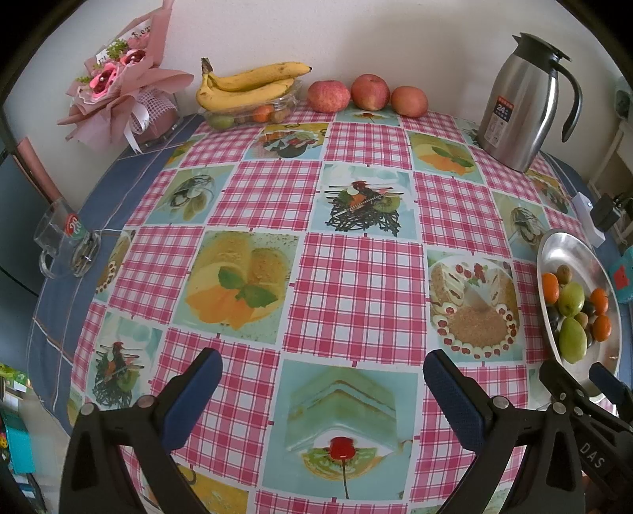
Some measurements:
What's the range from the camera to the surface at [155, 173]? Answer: Around 0.340 m.
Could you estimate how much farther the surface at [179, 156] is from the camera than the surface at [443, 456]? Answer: By about 0.209 m.
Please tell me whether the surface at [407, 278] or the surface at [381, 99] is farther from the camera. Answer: The surface at [381, 99], I'd say.
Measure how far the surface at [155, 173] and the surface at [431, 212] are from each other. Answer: It comes to 0.457 m.
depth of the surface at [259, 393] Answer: It's about 0.180 m away.
